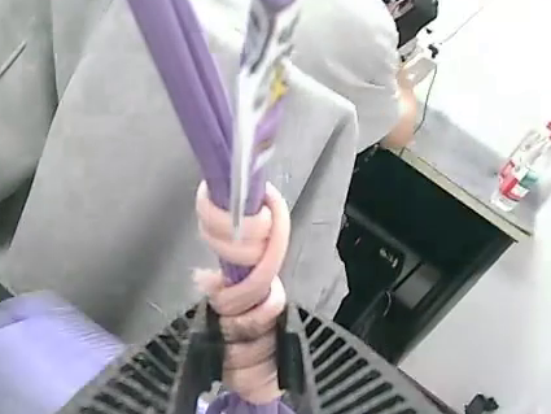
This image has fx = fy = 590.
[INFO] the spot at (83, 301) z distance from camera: 0.56 m
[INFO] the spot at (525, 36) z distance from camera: 1.50 m
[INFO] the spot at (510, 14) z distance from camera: 1.51 m
